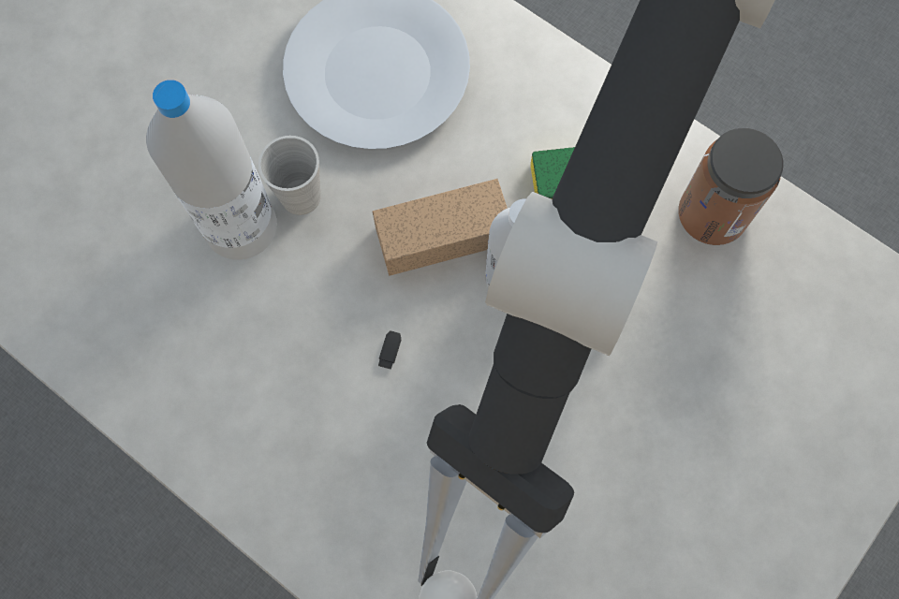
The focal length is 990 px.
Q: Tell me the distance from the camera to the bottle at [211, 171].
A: about 95.2 cm
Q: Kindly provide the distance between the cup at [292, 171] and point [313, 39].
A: about 18.9 cm
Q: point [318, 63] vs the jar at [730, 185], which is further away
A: point [318, 63]
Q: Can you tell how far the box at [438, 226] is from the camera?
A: about 112.5 cm
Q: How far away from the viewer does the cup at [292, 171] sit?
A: about 117.8 cm
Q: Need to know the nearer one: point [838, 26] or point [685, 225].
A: point [685, 225]
